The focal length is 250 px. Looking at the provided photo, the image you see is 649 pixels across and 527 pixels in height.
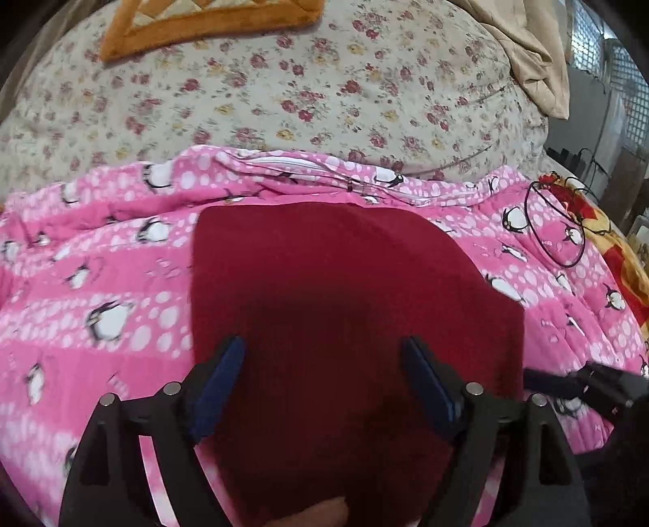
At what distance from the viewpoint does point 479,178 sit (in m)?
0.385

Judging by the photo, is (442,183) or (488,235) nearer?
(488,235)

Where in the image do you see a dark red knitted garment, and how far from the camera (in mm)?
(345,283), 141 mm

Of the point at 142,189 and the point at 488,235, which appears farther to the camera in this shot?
the point at 488,235

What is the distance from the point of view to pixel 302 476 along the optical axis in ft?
0.259

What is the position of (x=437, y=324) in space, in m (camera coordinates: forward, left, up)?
(0.126, -0.062, -0.029)

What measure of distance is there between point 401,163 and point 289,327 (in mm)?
311

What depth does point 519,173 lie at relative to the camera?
1.229 feet

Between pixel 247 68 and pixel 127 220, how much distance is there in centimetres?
28.5

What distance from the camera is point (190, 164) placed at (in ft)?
0.835

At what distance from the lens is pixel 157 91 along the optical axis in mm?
242

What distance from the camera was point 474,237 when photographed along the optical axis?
300mm

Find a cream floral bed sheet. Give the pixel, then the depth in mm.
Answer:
(283,89), 299 mm

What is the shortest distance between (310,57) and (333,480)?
477 mm

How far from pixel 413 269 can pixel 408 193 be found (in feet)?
0.773

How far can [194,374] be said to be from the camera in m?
0.075

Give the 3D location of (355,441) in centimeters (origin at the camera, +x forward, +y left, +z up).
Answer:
(9.1, -1.4, -7.5)

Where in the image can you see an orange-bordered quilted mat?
[202, 24]

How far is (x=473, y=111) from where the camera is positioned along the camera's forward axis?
36.9 centimetres

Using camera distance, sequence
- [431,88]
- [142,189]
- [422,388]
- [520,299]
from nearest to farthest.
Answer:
[422,388] → [520,299] → [142,189] → [431,88]
